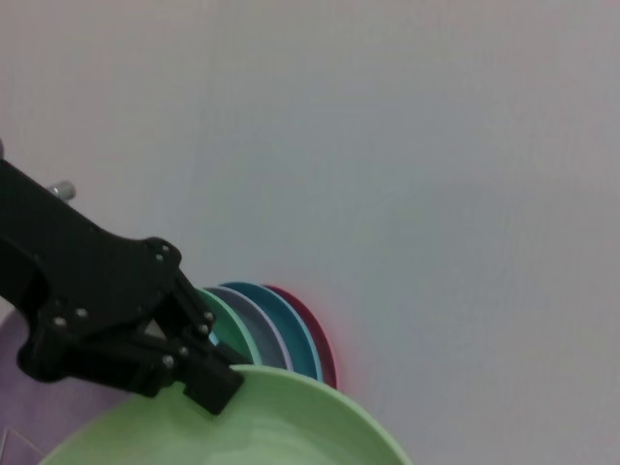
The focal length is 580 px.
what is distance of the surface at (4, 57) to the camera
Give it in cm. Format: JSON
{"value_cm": 91.3}
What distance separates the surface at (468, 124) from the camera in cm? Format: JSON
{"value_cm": 50.5}
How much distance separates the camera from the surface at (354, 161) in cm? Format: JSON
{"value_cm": 56.5}
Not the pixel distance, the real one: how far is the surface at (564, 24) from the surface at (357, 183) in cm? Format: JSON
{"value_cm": 21.5}
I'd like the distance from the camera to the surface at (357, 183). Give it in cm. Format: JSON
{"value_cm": 56.0}
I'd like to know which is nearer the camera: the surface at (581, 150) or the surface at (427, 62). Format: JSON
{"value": "surface at (581, 150)"}
